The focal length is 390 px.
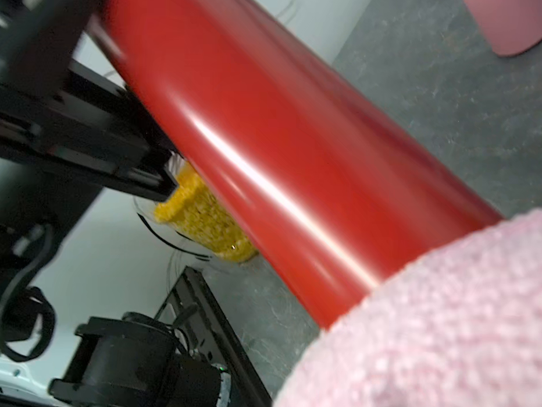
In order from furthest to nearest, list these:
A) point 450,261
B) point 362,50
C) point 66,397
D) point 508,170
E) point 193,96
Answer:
point 362,50
point 66,397
point 508,170
point 193,96
point 450,261

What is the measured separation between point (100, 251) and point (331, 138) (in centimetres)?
65.3

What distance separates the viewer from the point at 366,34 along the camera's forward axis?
62.8cm

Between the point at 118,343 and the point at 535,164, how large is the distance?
0.378 metres

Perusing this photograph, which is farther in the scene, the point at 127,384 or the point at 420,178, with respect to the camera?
the point at 127,384

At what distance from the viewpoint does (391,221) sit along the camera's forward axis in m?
0.092

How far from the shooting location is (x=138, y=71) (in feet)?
0.510

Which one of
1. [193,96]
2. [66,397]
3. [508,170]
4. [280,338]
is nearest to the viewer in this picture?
[193,96]

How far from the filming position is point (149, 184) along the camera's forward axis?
22.8cm

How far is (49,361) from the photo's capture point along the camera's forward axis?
0.384 meters

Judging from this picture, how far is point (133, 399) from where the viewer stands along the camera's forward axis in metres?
0.360

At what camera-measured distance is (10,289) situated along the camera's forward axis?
0.217 meters

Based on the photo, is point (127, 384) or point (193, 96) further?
point (127, 384)

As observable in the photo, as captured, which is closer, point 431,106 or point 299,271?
point 299,271

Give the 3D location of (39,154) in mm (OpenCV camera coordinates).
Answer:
(-92, -18, 180)

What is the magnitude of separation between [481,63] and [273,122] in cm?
34.7

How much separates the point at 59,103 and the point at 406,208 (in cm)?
14.6

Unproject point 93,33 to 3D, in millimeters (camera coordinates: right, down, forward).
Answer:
(-68, -63, 174)

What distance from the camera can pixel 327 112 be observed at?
4.49 inches

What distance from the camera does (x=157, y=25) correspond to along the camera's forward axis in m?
0.148

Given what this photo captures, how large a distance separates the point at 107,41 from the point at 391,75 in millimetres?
411

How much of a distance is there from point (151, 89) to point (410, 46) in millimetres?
442

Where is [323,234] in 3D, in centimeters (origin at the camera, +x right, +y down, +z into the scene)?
(1.4, 0.8, 10.1)
